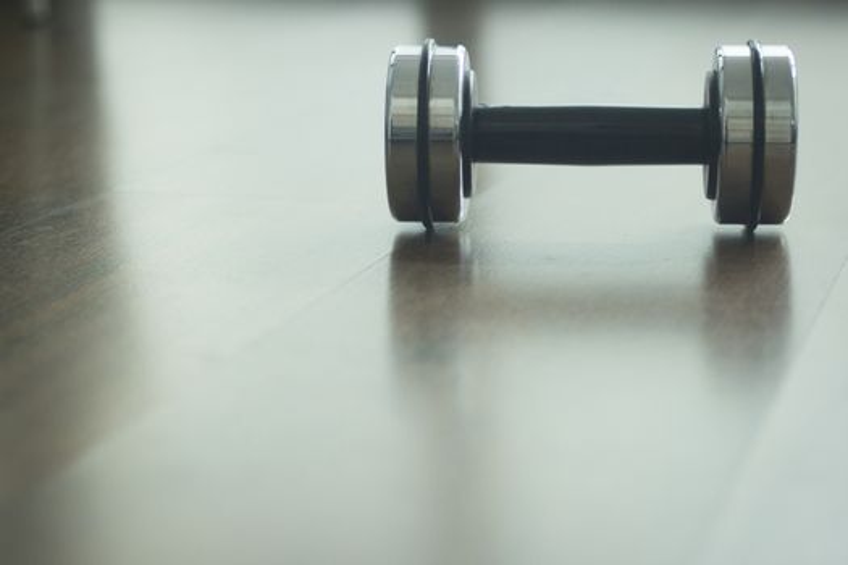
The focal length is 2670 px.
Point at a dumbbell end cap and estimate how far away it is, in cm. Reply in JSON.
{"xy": [753, 134], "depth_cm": 134.6}
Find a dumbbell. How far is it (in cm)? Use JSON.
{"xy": [591, 133], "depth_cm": 137.1}
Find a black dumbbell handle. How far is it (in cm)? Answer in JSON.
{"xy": [593, 136], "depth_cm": 137.1}
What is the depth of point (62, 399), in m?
1.146
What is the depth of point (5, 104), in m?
1.773
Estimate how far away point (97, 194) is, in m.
1.489
